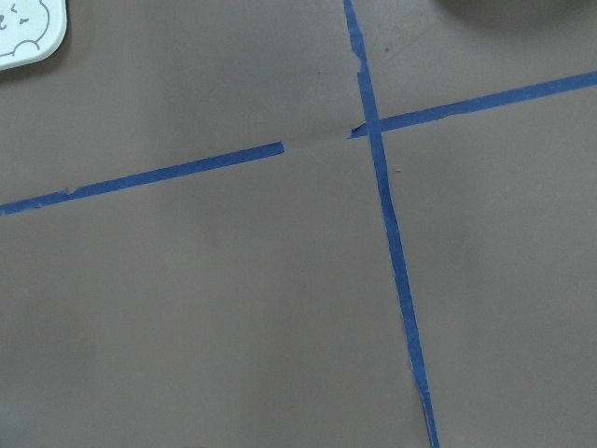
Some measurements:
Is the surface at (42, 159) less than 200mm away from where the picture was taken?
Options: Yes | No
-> No
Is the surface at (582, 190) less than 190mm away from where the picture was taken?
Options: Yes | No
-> No
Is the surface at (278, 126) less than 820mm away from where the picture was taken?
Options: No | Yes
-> Yes
